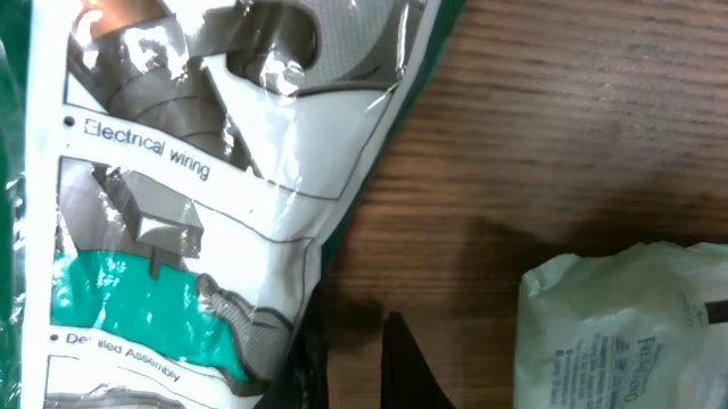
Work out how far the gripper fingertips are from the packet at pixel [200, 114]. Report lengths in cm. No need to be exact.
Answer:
roughly 7 centimetres
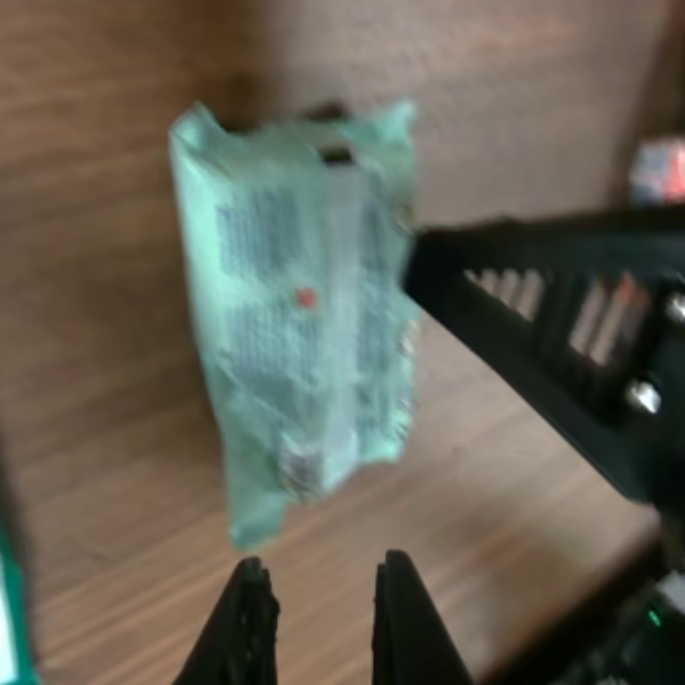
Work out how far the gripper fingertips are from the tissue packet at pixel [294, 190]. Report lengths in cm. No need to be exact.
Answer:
roughly 10 centimetres
